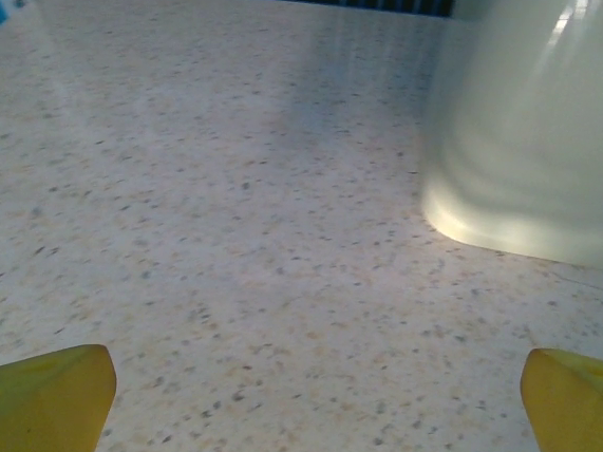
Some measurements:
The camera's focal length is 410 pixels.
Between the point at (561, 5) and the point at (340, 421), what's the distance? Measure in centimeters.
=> About 15.6 cm
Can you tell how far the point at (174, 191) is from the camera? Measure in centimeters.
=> About 21.6 cm
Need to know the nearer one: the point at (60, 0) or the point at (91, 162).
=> The point at (91, 162)
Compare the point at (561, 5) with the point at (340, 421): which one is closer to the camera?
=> The point at (561, 5)
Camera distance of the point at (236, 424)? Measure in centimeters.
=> About 14.7 cm
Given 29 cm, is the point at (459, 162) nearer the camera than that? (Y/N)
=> Y
